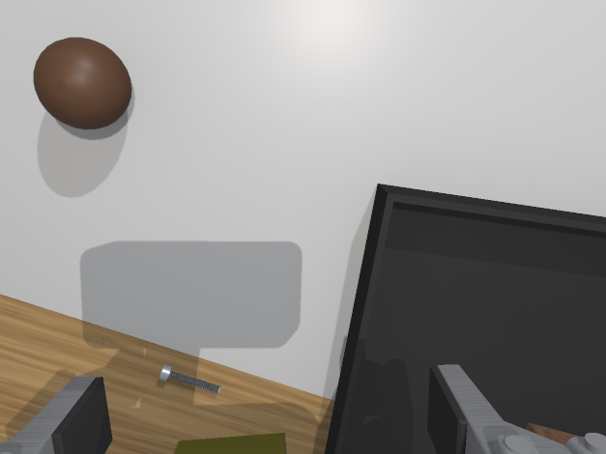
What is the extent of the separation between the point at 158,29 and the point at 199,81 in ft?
0.089

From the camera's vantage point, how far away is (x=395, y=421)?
252 mm

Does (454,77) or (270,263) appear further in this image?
(270,263)

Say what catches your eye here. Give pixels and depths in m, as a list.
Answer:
- bolt [187,380]: 0.239 m
- tray [530,326]: 0.239 m
- ball [82,83]: 0.170 m

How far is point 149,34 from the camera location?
19.9cm

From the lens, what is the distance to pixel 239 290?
23.2 centimetres

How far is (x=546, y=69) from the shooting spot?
8.16 inches

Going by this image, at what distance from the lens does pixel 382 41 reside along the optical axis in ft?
0.663

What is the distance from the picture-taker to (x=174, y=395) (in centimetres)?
24.7

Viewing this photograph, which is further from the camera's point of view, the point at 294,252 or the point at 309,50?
the point at 294,252

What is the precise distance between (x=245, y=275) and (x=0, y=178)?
0.124 meters

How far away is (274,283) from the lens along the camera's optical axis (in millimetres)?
232

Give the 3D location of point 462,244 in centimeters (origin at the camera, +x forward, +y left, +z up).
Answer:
(22.5, -8.0, -0.9)

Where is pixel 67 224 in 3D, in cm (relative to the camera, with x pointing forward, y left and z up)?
(22.1, 11.5, 0.1)

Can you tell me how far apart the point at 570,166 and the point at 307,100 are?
0.133 metres

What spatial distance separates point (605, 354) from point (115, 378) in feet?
0.873

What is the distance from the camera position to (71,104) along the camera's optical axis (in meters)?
0.173
